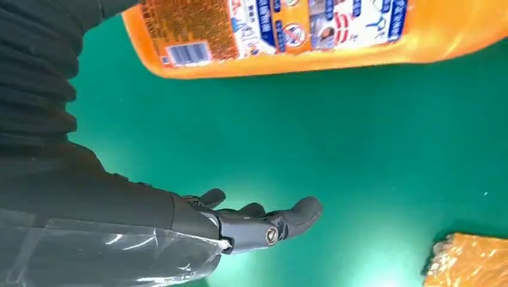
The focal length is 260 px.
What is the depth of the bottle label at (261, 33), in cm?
16.2
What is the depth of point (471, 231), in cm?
26.7
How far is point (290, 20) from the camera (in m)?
0.150
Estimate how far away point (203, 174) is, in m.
0.332
